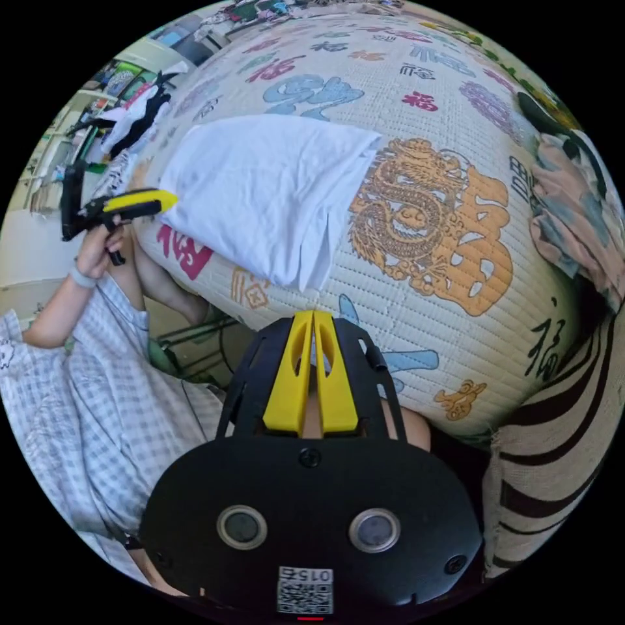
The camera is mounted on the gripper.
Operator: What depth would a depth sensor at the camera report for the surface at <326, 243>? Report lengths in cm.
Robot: 15.2cm.
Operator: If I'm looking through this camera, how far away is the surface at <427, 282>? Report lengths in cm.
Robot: 13.3cm.
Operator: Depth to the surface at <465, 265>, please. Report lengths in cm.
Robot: 12.2cm.
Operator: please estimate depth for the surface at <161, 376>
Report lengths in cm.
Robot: 20.4cm.
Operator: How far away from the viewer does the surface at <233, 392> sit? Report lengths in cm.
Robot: 7.0cm.
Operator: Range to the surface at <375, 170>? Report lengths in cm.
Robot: 13.0cm.
